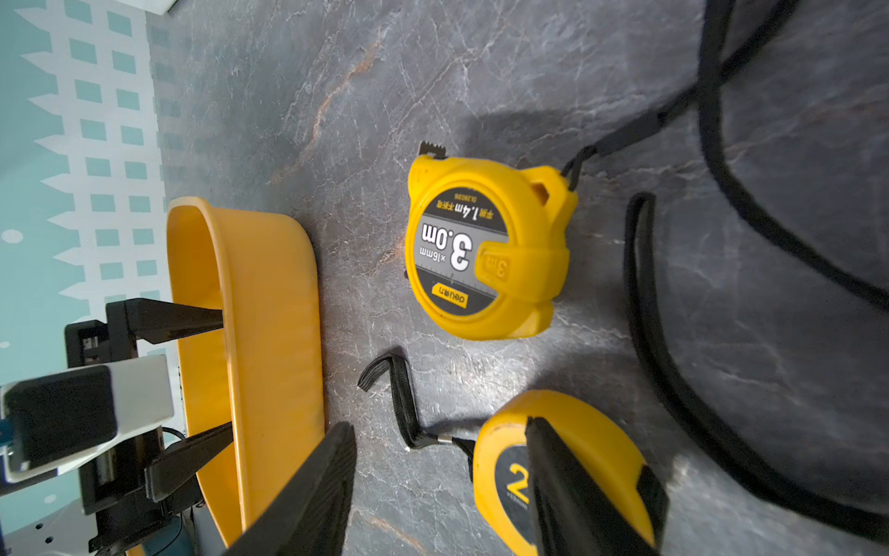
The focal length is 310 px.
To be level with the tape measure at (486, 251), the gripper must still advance 3 centimetres.
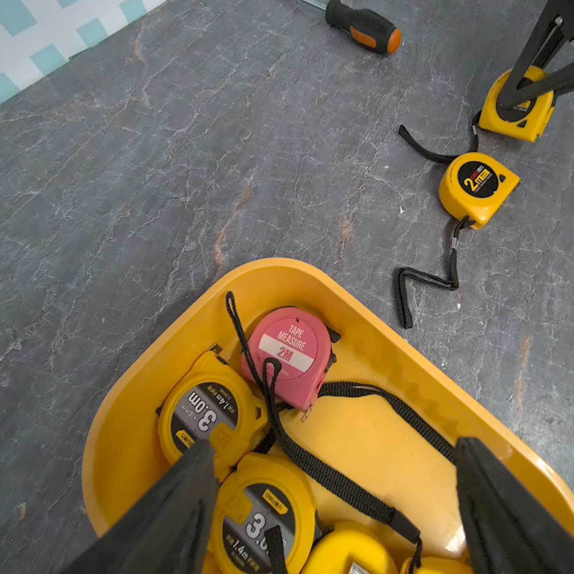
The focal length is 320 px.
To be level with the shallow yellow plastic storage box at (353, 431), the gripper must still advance 9 centimetres.
